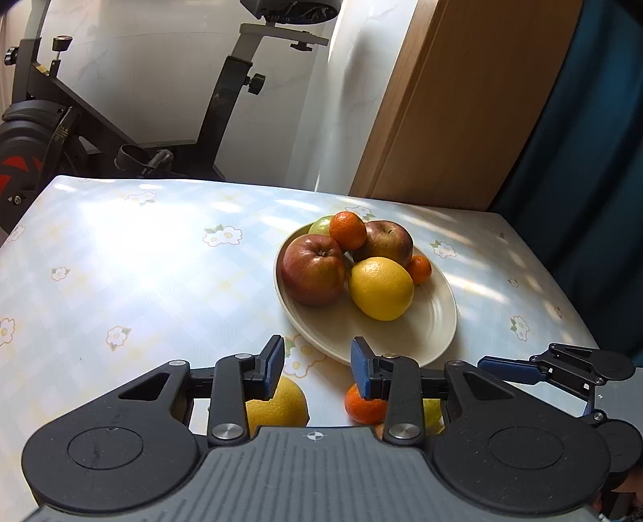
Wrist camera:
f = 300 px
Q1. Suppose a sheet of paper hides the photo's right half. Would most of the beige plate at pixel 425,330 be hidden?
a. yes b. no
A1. a

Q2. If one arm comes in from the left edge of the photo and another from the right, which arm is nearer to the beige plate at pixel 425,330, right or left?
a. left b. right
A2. b

